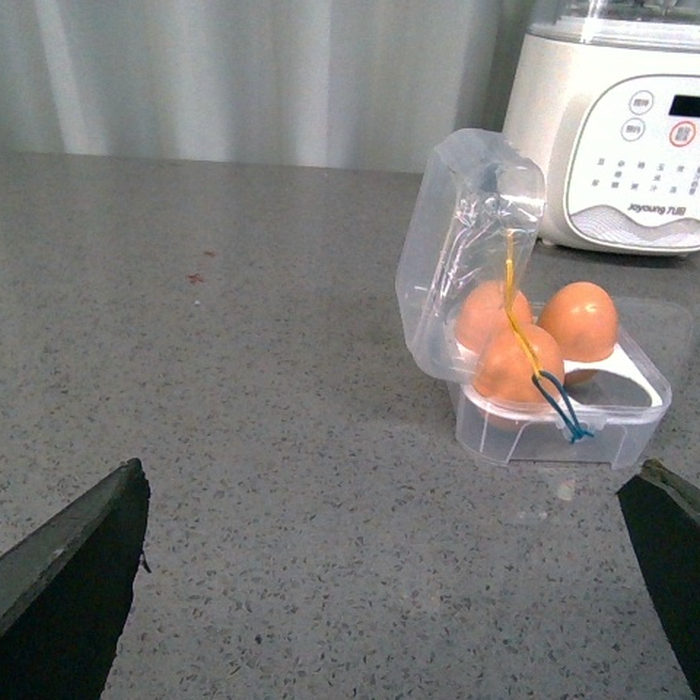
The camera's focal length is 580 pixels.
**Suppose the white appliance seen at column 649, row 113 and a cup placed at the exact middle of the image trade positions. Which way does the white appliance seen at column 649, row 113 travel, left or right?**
left

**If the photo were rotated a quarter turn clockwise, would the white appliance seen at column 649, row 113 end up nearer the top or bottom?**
bottom

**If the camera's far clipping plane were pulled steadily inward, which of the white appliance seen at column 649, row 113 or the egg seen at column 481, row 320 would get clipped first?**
the white appliance

